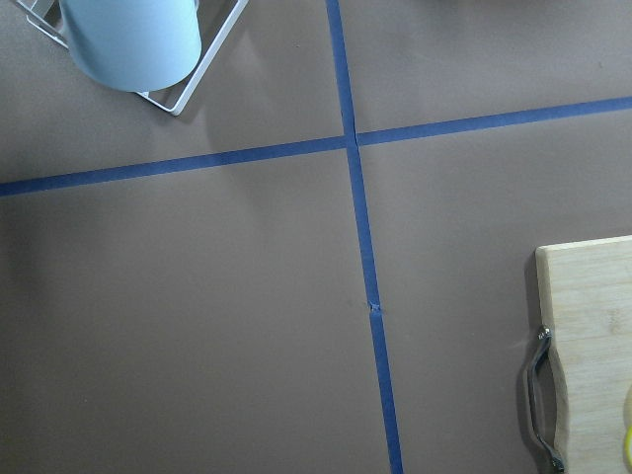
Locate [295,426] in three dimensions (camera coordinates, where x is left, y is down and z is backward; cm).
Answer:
(1.6, 14.8, -36.5)

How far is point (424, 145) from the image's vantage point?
36.2 centimetres

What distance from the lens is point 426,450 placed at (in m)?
0.368

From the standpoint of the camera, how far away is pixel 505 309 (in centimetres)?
36.6

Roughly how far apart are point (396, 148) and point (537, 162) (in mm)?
113

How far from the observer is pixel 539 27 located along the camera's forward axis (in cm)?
36.1

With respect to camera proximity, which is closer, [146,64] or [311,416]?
[146,64]

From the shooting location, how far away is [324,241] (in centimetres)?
36.2

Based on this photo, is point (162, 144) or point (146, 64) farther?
point (162, 144)

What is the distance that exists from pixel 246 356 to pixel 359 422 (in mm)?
104

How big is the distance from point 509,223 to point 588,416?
6.33 inches

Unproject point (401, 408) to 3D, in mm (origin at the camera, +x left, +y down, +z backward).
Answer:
(-68, 135, -367)

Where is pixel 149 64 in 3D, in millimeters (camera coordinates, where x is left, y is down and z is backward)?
(92, -96, -253)

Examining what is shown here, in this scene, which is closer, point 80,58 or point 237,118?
point 80,58

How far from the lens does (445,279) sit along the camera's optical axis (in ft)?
1.196

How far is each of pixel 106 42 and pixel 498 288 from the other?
0.317 metres

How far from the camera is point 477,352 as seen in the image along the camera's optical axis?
0.366 meters

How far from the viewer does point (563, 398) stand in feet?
1.172

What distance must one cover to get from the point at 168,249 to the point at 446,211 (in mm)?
221

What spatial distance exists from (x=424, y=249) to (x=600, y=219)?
0.471 ft

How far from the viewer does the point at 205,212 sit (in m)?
0.359
